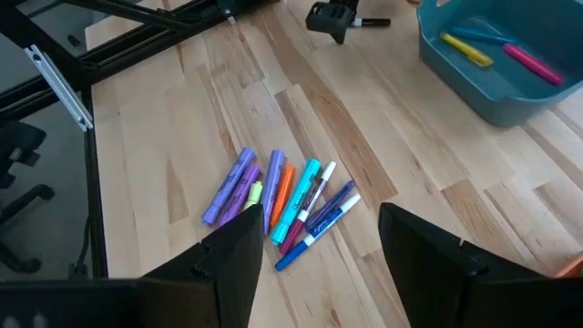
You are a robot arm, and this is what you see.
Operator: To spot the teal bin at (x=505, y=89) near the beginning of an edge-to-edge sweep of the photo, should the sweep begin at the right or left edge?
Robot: right
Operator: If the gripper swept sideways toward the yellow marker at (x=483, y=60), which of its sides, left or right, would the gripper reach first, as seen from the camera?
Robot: left
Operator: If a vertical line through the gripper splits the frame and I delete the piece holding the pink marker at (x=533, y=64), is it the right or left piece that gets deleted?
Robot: right
